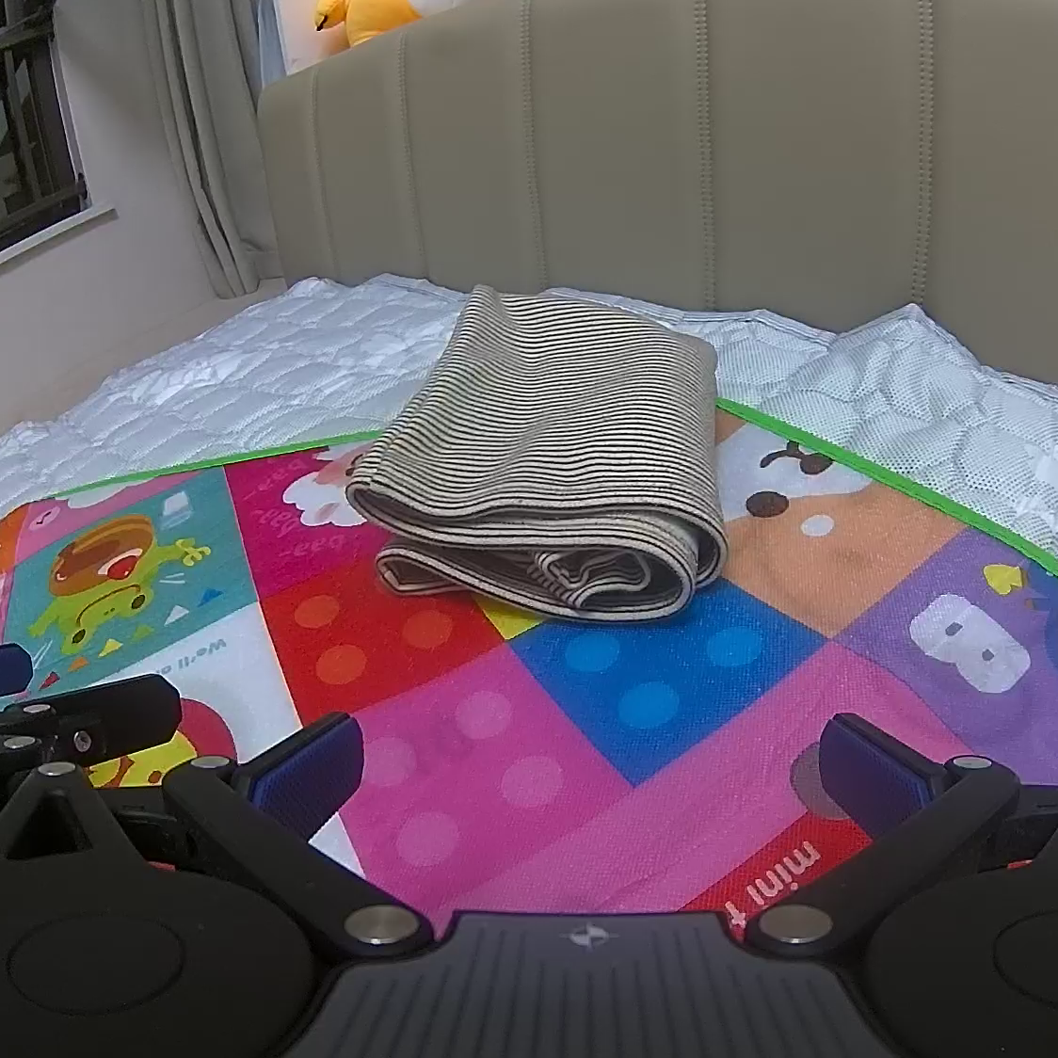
Getting the white quilted mattress cover at (1050,441) to the beige padded headboard at (768,133) means moving it which way on screen, right or left?
Left.
Where is the grey-and-white striped garment at (552,472) relative to the beige padded headboard at (768,133) in the image, left or right?
Left.
Compared with the grey-and-white striped garment at (552,472), is the beige padded headboard at (768,133) closer to the camera or farther from it?
Farther.
Assuming the grey-and-white striped garment at (552,472) stays put, should the beige padded headboard at (768,133) be carried down or up in the picture to reach it?
Down.
With respect to the image's vertical axis, is the white quilted mattress cover at (1050,441) displaced down or up from the beige padded headboard at (768,133)?
Down.
Is the grey-and-white striped garment at (552,472) narrow enough for the fingers, given they open to 12 centimeters? (Y/N)
N.
